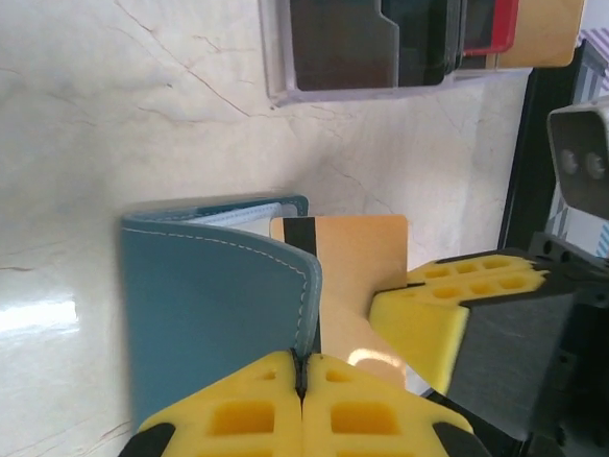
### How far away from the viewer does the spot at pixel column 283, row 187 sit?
177 mm

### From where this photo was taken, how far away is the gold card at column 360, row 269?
164 mm

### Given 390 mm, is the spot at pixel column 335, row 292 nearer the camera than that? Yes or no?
Yes

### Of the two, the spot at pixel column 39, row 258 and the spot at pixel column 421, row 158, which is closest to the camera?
The spot at pixel column 39, row 258

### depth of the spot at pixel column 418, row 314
150 mm

